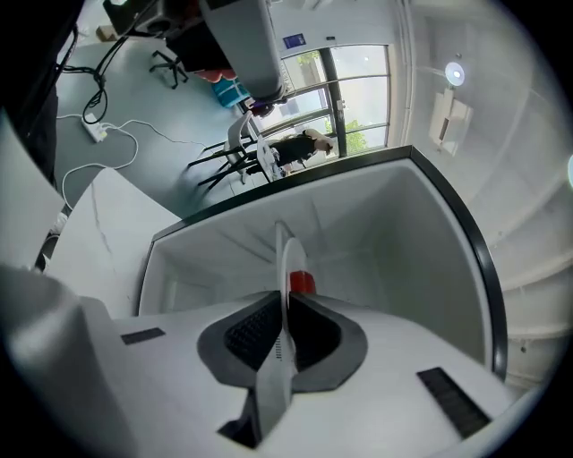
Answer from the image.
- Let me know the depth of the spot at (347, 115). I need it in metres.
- 3.242 m
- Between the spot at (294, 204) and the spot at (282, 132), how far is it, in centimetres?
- 468.9 cm
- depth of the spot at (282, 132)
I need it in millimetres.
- 3790 mm
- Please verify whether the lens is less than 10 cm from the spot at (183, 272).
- No
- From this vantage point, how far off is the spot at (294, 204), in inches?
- 5.2 in
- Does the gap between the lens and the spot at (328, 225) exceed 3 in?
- Yes
